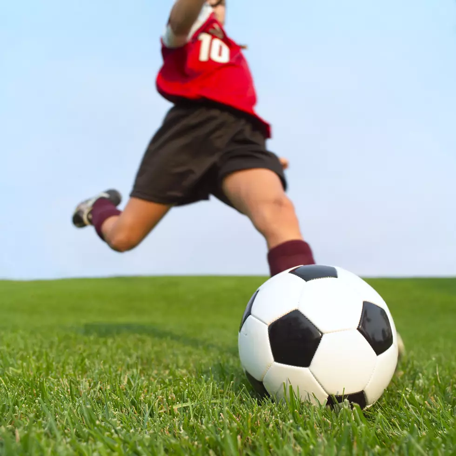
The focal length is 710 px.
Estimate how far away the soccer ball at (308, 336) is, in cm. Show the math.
Opposite edges: (238, 335), (396, 335)
Actual span ≈ 20.1 cm
Span in pixels = 396 - 238 = 158 px
Depth = focal length * actual span / span in pixels = 710 * 20.1 / 158 = 90.3 cm
